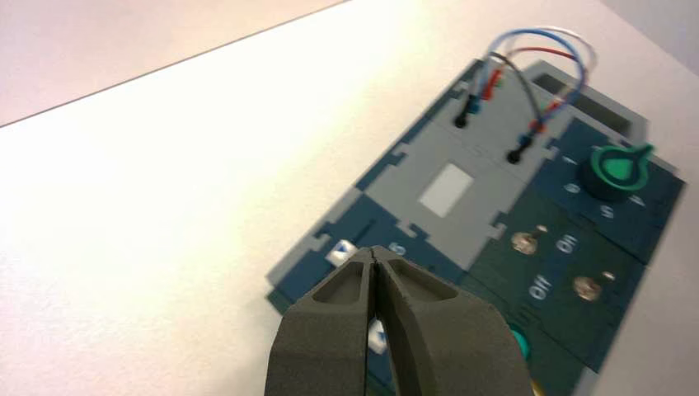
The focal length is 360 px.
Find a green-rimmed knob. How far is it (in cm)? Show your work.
Pixel: (612, 175)
Edge pixels: (615, 146), (617, 201)
Size in pixels = √((617 - 615)² + (201 - 146)²) = 55 px
Actual size ≈ 4.7 cm
Depth = focal length × actual size / size in pixels = 360 × 4.7 / 55 = 30.8 cm
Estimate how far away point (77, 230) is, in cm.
35.3
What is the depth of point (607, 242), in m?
0.283
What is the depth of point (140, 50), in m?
0.461
